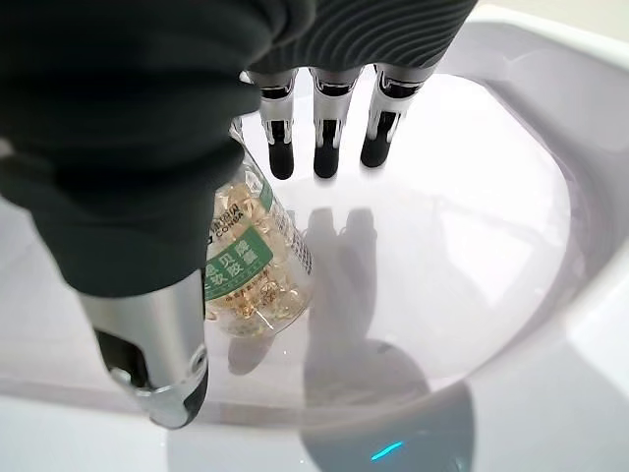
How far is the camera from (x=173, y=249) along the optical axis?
0.059 meters

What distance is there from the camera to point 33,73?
41 millimetres

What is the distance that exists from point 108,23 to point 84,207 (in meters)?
0.027

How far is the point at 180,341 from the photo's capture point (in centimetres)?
6.9

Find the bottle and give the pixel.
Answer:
[246, 266]

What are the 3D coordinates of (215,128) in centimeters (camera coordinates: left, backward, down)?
(1.6, -5.4, -1.9)

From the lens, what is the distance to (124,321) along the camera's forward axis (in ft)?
0.201

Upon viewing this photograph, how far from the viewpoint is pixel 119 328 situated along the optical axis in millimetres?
62

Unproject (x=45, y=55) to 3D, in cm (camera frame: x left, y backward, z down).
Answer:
(3.5, -4.0, -2.4)

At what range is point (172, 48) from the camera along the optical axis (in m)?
0.044

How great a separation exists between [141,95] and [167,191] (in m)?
0.015

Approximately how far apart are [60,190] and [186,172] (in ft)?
0.060

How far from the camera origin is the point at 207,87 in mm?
49

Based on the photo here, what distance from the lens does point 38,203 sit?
4.8 centimetres

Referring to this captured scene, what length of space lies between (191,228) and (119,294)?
18 millimetres
